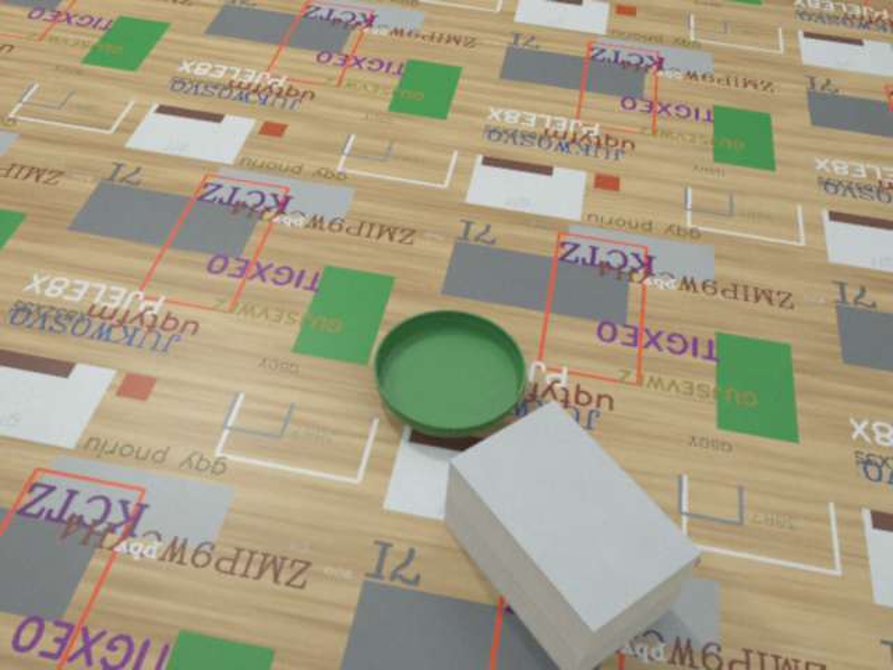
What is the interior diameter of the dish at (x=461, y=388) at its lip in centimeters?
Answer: 6.4
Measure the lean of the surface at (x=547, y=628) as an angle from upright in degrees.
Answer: 0
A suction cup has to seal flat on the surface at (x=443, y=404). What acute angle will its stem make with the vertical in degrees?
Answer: 0
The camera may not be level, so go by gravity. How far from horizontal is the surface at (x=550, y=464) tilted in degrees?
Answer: 0
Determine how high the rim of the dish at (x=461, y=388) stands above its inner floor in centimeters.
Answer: 0.9
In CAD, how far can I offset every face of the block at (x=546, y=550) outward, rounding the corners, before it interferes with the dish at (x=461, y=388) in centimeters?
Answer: 2.2
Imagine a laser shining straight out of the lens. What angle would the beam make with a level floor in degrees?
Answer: 48
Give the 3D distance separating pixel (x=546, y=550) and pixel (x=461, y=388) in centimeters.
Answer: 10.9
